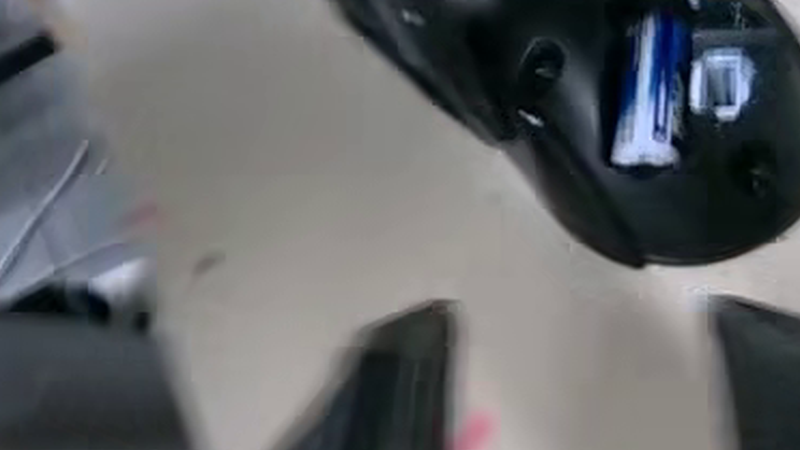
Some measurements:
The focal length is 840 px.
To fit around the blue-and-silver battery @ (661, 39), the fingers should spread 0.5 inches.
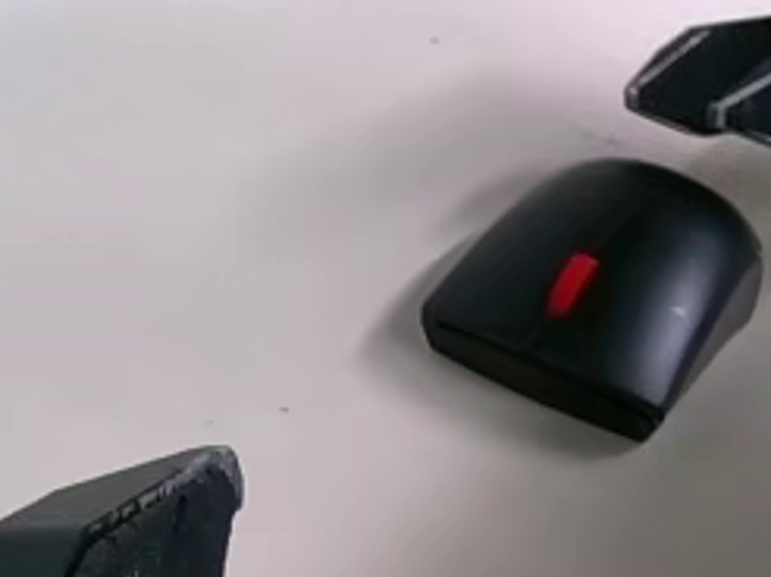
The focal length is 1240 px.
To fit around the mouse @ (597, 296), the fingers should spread 2.2 inches.
